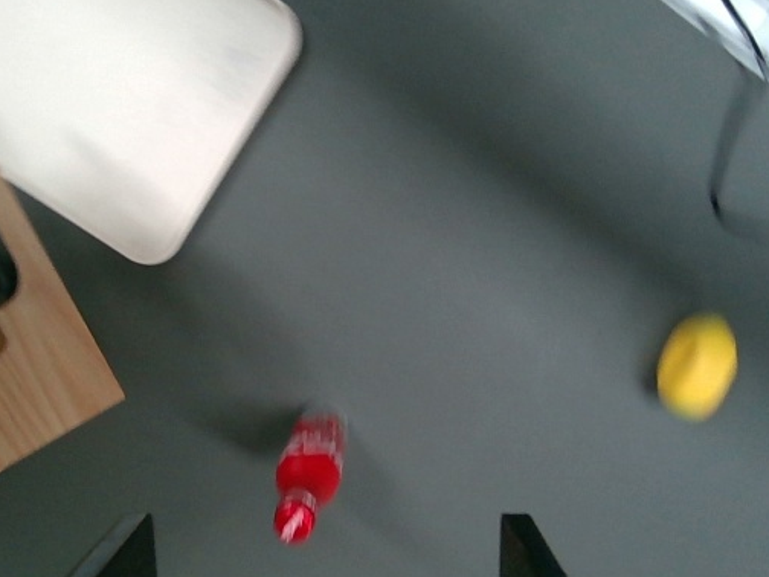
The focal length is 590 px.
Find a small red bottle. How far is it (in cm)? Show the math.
Position in the image: (312, 461)
Edge pixels: (276, 472), (339, 481)
Apparent span = sqrt((339 - 276)^2 + (481 - 472)^2) = 64 px
Actual span: about 5.1 cm
Depth = focal length * actual span / apparent span = 590 * 5.1 / 64 = 47.0 cm
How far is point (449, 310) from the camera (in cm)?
56.6
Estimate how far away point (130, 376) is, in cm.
58.7
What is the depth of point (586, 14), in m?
0.519
